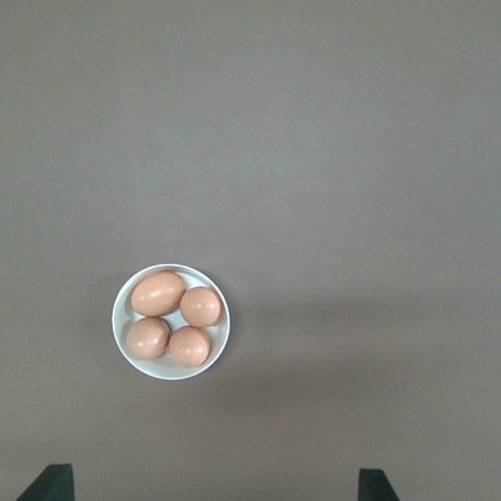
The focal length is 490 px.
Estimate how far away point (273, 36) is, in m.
0.494
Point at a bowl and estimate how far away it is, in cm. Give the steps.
Position in the image: (164, 368)
Edge pixels: (156, 265), (185, 379)
Size in pixels = sqrt((185 - 156)^2 + (379 - 265)^2) = 118 px
True size ≈ 12.1 cm
Distance = focal length * true size / size in pixels = 490 * 12.1 / 118 = 50.2 cm
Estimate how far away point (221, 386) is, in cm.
54.6
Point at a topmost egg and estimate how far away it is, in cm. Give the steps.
Position in the image: (155, 297)
Edge pixels: (146, 315), (168, 272)
Size in pixels = sqrt((168 - 146)^2 + (315 - 272)^2) = 48 px
True size ≈ 4.9 cm
Distance = focal length * true size / size in pixels = 490 * 4.9 / 48 = 50.0 cm
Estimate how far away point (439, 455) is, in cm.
55.6
